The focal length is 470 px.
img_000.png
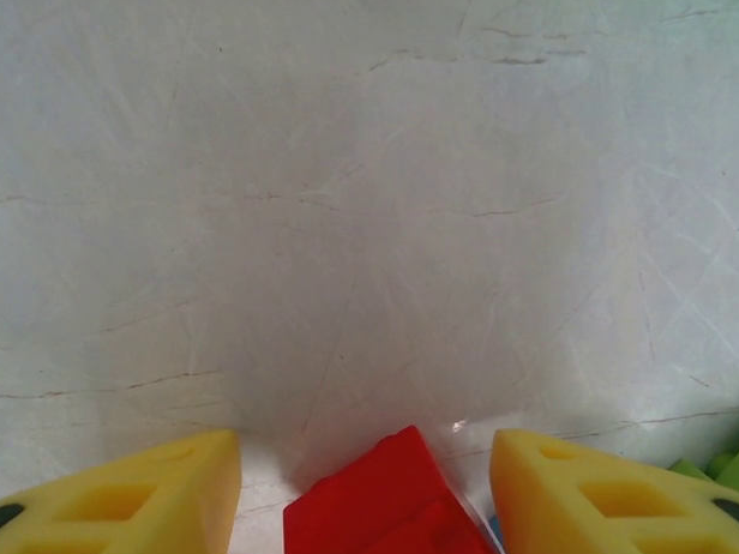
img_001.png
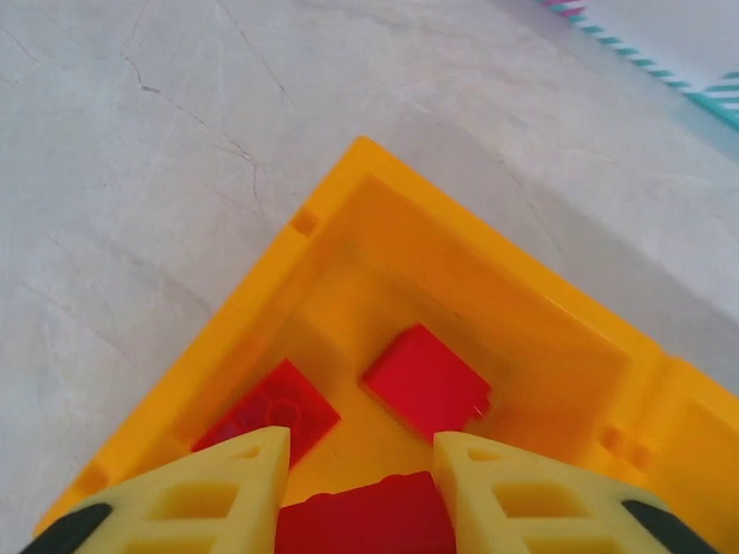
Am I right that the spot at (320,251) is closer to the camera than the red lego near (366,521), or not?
Nope.
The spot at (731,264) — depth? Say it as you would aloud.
Twenty-five centimetres.
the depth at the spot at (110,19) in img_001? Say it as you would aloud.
Twenty-three centimetres.
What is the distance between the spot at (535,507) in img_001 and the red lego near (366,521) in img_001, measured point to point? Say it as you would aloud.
Three centimetres.
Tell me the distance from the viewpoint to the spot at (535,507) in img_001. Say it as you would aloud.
Seven centimetres.
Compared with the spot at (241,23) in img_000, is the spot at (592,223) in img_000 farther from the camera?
Yep.
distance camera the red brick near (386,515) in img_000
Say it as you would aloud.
Eight centimetres.
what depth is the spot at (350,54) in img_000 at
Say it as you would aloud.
Eight centimetres.
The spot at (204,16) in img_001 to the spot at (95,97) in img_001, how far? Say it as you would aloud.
Seven centimetres.
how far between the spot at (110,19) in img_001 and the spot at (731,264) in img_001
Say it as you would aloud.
Thirty-five centimetres.
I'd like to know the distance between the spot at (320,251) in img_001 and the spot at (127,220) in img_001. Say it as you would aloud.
Ten centimetres.
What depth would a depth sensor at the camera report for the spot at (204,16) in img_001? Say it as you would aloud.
Twenty-four centimetres.
